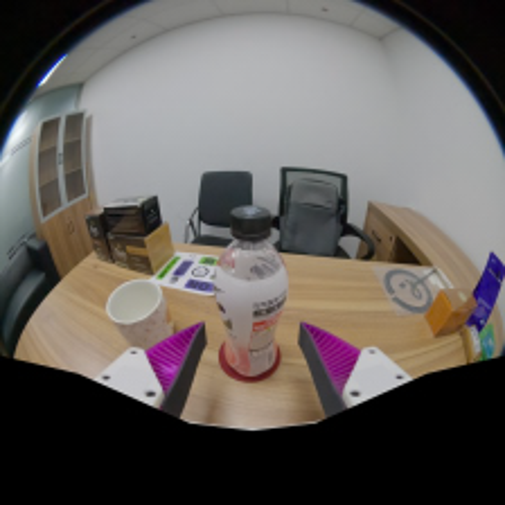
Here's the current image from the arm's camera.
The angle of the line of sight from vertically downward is 60 degrees.
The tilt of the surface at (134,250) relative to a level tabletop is 90 degrees.
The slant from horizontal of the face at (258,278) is 57 degrees.
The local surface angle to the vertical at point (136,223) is 1 degree.
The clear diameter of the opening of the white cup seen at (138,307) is 8.4 cm.
